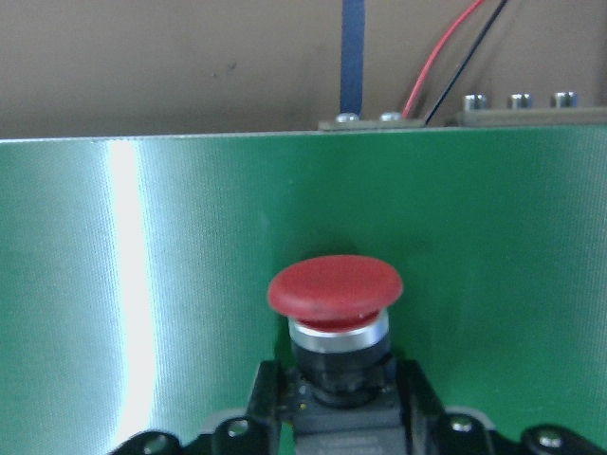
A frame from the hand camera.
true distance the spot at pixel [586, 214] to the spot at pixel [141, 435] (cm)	14
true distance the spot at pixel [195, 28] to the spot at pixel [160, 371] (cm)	15
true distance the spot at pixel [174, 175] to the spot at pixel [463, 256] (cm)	10
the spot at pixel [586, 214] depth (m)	0.14
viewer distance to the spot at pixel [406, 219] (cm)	14
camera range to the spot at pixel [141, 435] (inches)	4
